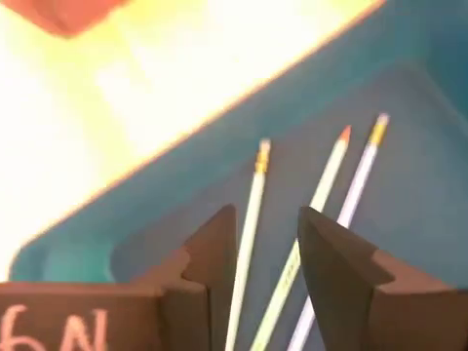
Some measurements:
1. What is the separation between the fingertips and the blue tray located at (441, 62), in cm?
~15.3 cm
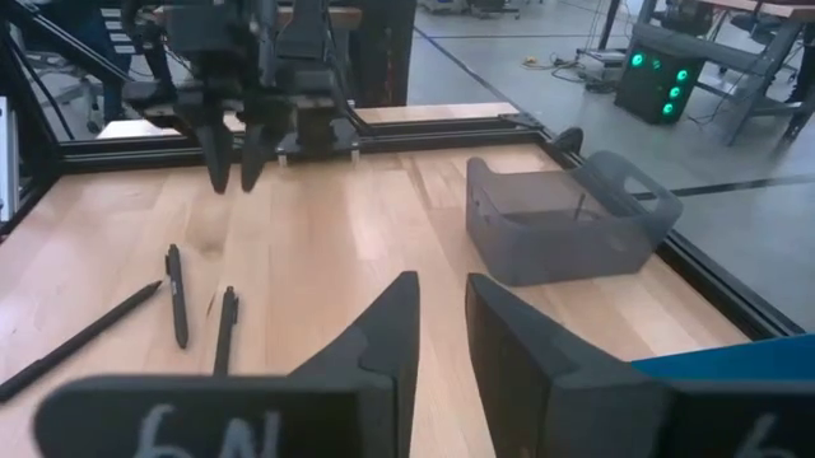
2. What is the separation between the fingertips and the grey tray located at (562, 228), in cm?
~30.9 cm
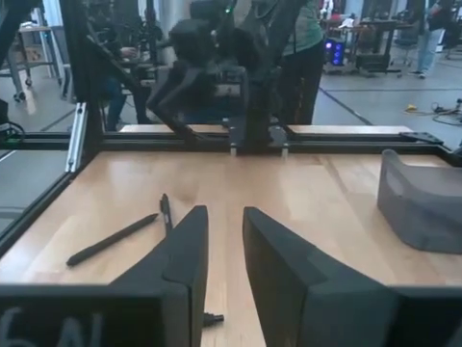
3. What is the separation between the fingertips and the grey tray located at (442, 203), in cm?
~35.7 cm
